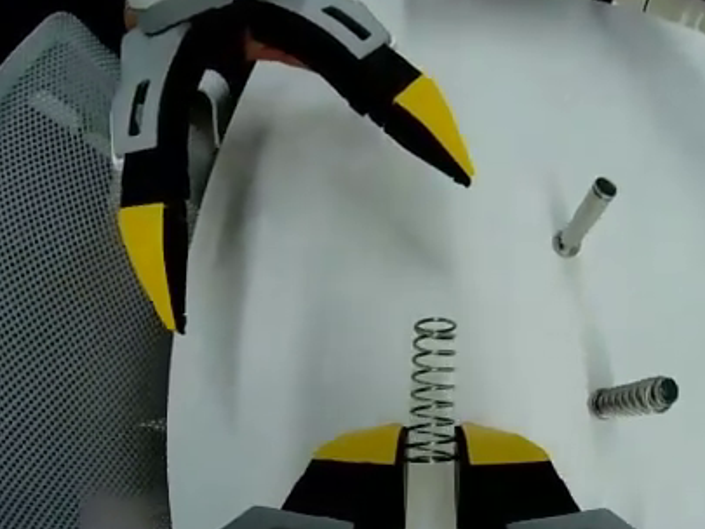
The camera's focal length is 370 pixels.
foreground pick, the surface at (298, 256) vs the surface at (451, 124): the surface at (451, 124)
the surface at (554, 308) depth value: 17 cm
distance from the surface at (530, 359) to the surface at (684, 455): 12 cm
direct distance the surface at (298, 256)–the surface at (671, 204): 25 cm
